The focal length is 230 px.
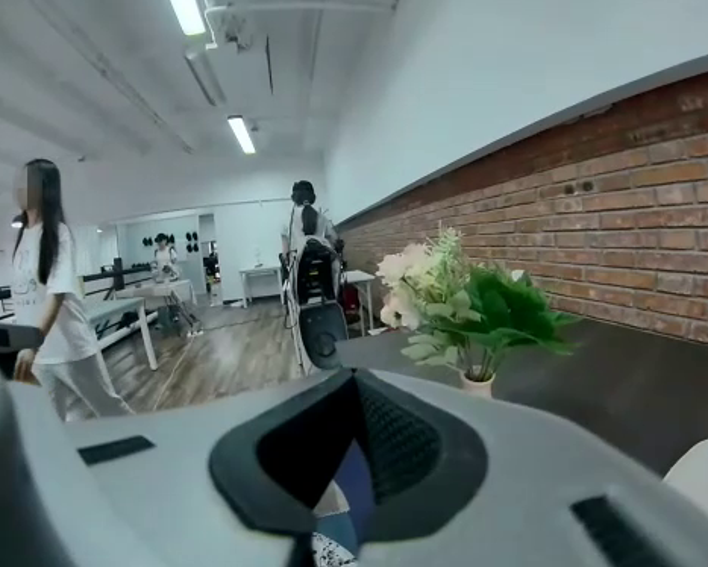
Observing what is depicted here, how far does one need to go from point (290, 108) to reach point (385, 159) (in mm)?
2273

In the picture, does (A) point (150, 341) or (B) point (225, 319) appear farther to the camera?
(B) point (225, 319)

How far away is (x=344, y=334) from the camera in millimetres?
1569

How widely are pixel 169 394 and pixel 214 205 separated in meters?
3.867

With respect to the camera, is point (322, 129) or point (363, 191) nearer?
point (363, 191)

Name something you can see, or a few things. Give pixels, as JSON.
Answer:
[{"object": "blue backrest", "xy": [347, 496]}, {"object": "cushion", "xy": [329, 566]}]

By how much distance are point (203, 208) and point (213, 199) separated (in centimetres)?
44.9

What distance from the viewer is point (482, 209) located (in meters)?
1.012

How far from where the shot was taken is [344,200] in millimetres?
3173

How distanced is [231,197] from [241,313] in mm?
2377

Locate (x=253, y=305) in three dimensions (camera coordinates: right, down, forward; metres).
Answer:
(-1.977, 0.461, 4.330)

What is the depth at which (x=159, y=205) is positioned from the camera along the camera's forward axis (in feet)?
12.463

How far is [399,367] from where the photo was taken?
1.897 ft

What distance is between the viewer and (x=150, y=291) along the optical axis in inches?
101.43

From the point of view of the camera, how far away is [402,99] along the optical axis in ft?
4.037

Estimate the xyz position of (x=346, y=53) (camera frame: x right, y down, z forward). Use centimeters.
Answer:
(-8.1, -244.2, 173.9)

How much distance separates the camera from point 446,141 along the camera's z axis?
97.6 centimetres

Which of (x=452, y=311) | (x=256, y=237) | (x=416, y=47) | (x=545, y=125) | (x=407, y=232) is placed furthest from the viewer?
(x=256, y=237)
